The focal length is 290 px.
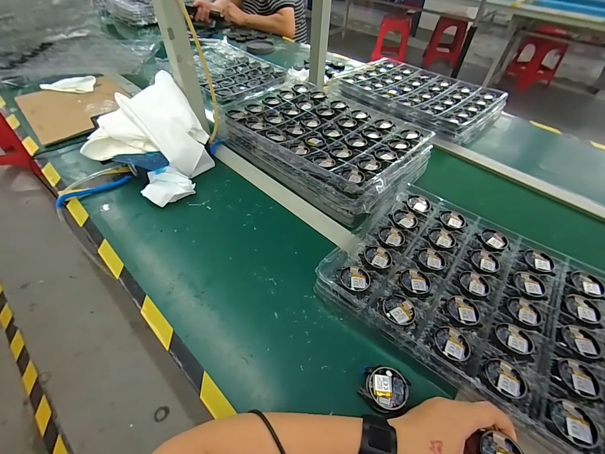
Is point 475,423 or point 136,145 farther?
point 136,145

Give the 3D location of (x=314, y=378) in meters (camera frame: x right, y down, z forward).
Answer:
(0.016, 0.195, 0.368)

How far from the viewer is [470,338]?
370 millimetres

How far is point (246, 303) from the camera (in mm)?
434

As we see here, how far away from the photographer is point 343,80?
899mm

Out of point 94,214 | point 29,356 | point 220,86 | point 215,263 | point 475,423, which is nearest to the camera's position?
point 475,423

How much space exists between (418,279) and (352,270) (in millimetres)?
99

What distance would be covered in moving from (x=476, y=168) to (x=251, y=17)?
1.265 metres

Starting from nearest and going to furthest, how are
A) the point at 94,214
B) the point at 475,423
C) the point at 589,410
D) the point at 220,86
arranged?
the point at 475,423 → the point at 589,410 → the point at 94,214 → the point at 220,86

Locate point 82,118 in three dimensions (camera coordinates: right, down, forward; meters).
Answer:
(-0.571, -0.282, 0.740)

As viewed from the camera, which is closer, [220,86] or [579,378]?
[579,378]

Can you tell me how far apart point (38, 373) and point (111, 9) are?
1.716 m

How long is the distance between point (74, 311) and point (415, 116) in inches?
58.20

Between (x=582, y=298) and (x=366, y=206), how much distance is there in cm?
34.5

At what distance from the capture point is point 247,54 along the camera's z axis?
1.119 meters

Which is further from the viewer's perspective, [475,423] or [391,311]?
[391,311]

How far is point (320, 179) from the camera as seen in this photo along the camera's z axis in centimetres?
55.0

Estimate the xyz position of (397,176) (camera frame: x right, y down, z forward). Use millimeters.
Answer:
(189, -101, 570)

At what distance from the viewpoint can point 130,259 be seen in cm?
47.7

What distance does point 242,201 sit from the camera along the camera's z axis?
57.6cm

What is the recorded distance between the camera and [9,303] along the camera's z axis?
46.47 inches

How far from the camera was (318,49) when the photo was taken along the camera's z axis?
850 millimetres

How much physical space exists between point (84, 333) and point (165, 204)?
95.9 centimetres
